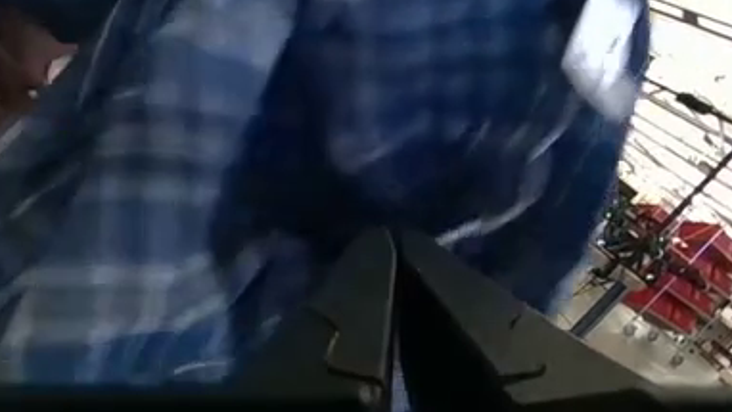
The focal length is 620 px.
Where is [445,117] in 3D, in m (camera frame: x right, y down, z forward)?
(0.018, -0.021, 0.144)

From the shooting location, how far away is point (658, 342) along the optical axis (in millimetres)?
3656

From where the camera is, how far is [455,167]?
0.148 m

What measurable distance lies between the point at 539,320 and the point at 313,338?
0.085 feet

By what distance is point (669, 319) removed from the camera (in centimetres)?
364.0

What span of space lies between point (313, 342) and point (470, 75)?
0.092 meters

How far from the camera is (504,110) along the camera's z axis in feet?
0.465

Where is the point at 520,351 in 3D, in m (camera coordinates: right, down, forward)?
(0.016, 0.015, 0.065)

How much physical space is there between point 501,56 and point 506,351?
9.0 centimetres

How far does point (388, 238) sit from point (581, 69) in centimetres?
6.5

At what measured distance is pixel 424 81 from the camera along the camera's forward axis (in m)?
0.141

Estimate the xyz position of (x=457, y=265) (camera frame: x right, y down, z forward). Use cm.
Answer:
(1.3, 0.8, 8.9)

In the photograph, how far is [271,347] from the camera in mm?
64

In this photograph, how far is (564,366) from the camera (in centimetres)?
6.3

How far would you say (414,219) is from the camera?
0.489ft

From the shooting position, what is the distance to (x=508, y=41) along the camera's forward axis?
0.137 m
